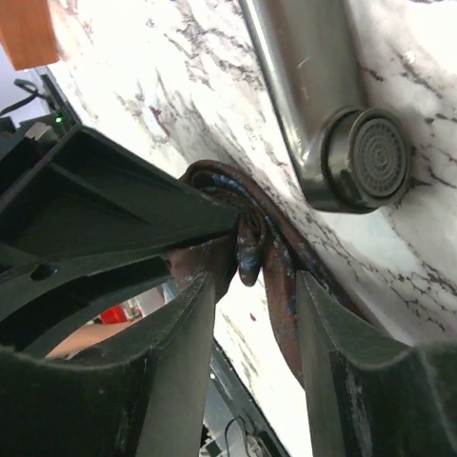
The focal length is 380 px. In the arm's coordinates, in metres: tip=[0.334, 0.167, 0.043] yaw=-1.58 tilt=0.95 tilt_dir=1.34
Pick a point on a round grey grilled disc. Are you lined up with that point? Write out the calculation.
Round grey grilled disc: pixel (378, 157)
Going straight down, the gripper lands at: (300, 255)
Offset right in the picture: about 0.037 m
Offset up in the picture: about 0.066 m
Picture right, in the arm's axes = (cos(yaw), sin(yaw)) = (cos(-1.58), sin(-1.58)) = (-0.009, -1.000)
Picture up, in the arm's axes = (-sin(yaw), cos(yaw)) = (1.000, -0.009)
Move = offset right * picture right + offset up * picture up = 0.037 * (-0.009, -1.000) + 0.066 * (1.000, -0.009) = (0.066, -0.038) m
New position = tip + move = (0.334, 0.167) + (0.066, -0.038) = (0.400, 0.129) m
Length of the move = sqrt(0.066^2 + (-0.038)^2) = 0.076 m
Lined up (within 0.02 m)? 0.076 >= 0.02, so no
